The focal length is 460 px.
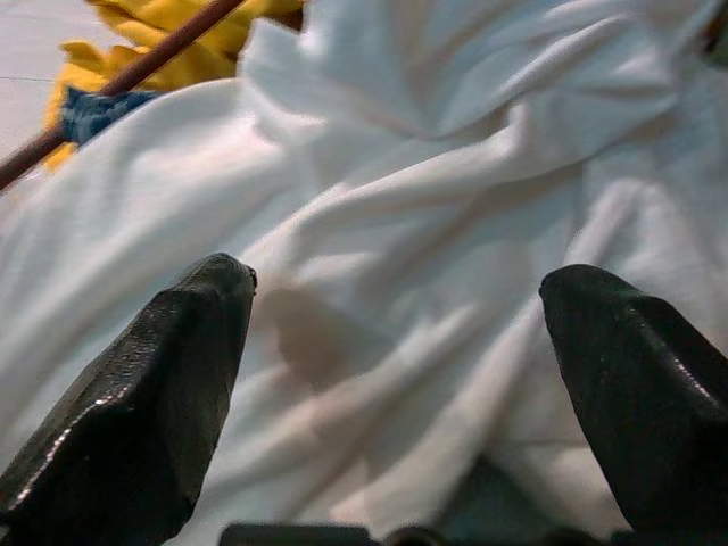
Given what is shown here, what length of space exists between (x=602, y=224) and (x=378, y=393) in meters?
0.071

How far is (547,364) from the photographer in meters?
0.110

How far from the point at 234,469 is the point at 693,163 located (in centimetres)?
14.5

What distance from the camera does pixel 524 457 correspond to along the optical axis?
0.353 feet

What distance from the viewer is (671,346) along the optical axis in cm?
6.8

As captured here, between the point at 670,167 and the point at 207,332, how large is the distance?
12.5 centimetres

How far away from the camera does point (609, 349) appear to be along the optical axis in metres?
0.079

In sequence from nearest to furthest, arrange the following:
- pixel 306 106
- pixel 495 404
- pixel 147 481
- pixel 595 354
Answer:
pixel 147 481
pixel 595 354
pixel 495 404
pixel 306 106

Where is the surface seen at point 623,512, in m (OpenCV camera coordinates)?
(0.043, 0.040, 0.075)

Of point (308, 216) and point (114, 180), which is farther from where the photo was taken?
point (114, 180)

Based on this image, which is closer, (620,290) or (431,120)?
(620,290)

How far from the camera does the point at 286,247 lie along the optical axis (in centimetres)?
11.6

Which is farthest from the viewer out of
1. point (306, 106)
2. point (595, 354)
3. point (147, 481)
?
point (306, 106)

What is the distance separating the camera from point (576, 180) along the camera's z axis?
0.123m

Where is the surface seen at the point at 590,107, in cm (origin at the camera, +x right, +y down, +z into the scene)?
(6.2, -4.3, 12.4)

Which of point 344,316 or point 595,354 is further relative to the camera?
point 344,316

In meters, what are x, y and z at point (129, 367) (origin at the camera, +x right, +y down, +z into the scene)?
(-0.032, 0.014, 0.063)

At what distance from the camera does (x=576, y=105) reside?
4.87 inches

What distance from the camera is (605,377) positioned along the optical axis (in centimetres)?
7.9

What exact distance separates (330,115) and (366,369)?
77mm

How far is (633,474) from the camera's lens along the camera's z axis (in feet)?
0.239

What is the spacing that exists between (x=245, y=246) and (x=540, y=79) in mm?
96

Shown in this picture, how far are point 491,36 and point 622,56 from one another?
0.036 metres
